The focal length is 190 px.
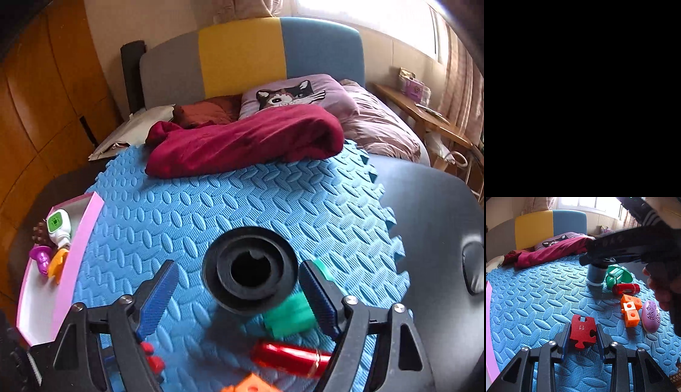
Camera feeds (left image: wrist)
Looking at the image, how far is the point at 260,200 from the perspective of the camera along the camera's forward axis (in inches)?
8.95

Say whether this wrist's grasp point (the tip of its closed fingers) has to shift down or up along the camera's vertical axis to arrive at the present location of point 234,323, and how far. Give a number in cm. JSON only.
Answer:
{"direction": "down", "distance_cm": 6.3}

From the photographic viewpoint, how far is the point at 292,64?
0.576 metres

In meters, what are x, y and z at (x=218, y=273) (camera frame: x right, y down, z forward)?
(-0.011, 0.037, 0.105)

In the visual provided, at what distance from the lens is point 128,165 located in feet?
1.139

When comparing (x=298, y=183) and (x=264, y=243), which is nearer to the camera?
(x=264, y=243)

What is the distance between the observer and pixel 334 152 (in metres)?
0.231

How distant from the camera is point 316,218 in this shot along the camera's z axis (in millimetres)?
199

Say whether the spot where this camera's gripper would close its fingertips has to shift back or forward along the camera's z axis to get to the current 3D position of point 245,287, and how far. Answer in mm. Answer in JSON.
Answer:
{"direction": "back", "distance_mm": 26}

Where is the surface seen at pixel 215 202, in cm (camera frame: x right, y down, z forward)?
(-2.8, -1.1, 23.5)

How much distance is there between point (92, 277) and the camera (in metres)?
0.183

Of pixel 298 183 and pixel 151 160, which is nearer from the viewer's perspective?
pixel 298 183

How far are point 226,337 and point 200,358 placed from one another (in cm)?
3.3

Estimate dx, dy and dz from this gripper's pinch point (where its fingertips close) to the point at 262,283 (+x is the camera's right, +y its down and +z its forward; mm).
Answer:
(14, 8, -23)

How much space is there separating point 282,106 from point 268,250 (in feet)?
0.947

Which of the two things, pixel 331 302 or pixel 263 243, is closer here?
pixel 331 302

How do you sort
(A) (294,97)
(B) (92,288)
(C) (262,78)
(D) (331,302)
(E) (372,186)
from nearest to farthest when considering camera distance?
1. (D) (331,302)
2. (B) (92,288)
3. (E) (372,186)
4. (A) (294,97)
5. (C) (262,78)

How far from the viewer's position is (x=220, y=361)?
0.392 feet

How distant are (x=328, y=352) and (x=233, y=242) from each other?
114 mm

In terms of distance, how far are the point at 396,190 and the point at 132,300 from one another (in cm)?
34.3

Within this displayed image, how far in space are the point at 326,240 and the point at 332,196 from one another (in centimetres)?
6.8

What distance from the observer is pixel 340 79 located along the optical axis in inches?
21.91

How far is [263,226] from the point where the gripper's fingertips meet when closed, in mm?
80

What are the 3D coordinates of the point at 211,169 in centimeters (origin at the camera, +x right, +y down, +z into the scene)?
(-3.9, -6.0, 26.6)

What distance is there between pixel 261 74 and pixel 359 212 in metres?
0.736

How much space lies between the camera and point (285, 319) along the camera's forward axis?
0.109 meters

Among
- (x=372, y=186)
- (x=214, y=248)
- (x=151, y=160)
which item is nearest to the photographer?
(x=214, y=248)
